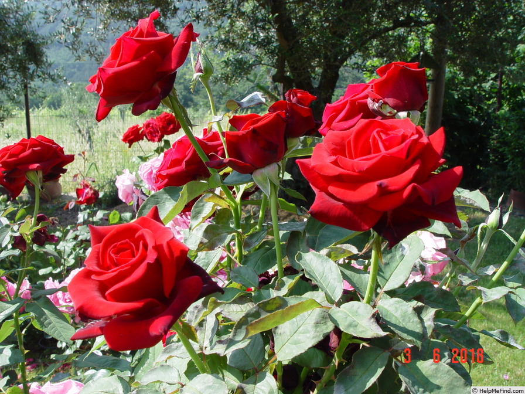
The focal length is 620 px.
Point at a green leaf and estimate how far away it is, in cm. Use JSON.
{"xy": [270, 315], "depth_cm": 41.5}
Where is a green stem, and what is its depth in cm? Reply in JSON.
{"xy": [275, 228], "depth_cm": 51.4}
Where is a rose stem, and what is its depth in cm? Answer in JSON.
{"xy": [212, 171], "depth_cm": 53.1}
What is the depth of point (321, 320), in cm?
44.3
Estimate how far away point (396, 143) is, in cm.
41.0
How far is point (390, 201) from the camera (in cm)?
39.4
